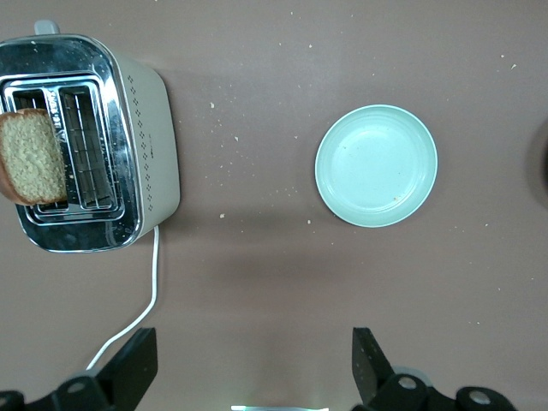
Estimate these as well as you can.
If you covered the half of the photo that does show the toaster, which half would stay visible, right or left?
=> right
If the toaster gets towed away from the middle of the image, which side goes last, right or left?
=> right
